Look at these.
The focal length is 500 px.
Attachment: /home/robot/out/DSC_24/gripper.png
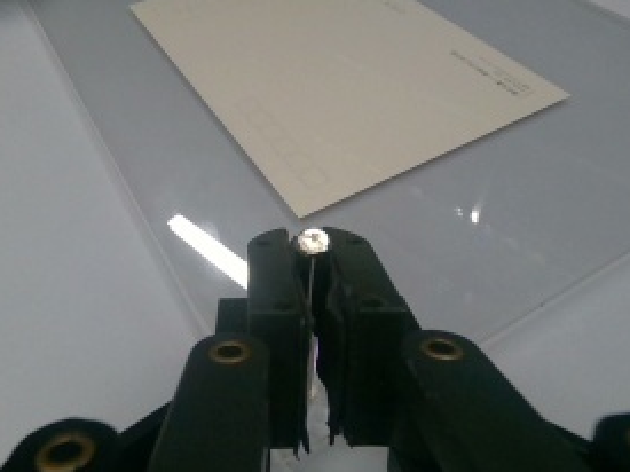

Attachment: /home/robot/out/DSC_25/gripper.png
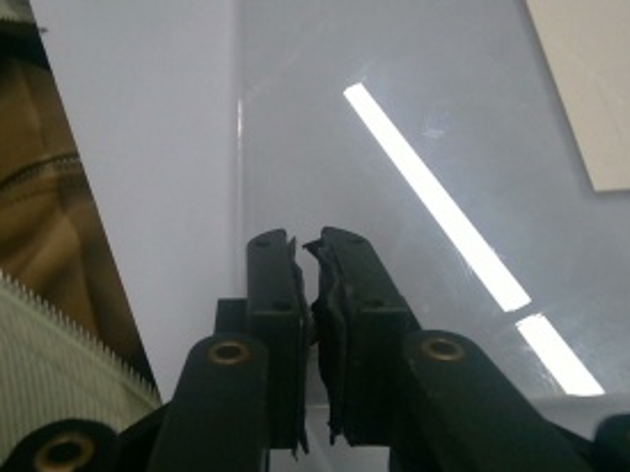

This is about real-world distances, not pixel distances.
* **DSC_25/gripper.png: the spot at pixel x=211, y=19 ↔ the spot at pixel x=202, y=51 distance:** 15 millimetres
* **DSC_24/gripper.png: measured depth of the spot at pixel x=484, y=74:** 235 millimetres
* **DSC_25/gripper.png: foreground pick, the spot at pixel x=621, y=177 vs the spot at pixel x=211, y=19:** The spot at pixel x=621, y=177
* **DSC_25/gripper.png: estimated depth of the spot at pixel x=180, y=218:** 134 millimetres
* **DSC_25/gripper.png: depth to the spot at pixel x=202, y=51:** 162 millimetres
